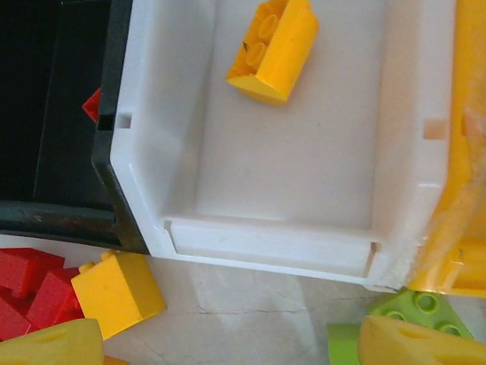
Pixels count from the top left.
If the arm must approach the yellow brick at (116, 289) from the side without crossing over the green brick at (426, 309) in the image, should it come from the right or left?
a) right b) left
b)

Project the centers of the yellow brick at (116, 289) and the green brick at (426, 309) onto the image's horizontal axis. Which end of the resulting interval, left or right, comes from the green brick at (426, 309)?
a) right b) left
a)

